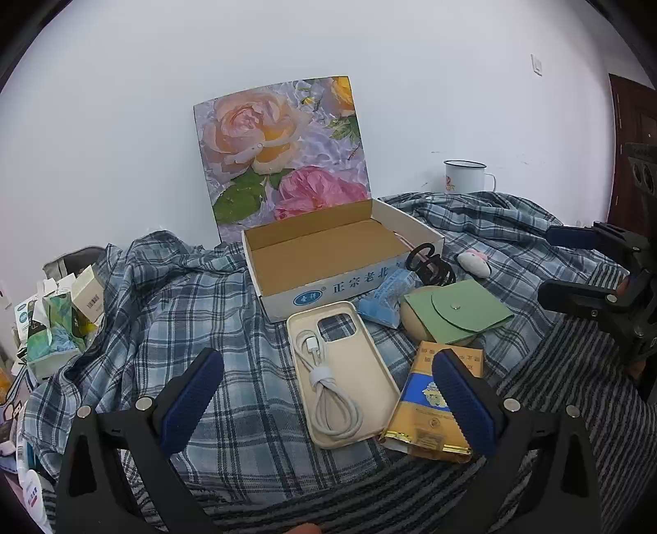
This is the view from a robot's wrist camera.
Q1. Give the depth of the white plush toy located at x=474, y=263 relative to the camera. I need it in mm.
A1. 264 mm

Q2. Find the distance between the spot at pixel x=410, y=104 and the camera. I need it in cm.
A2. 46.9 cm

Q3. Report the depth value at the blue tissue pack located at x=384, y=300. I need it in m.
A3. 0.228 m

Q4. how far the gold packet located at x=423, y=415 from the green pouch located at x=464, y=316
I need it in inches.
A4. 4.1 in

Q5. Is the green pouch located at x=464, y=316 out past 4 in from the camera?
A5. Yep

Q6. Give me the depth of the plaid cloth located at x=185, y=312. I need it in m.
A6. 0.281 m

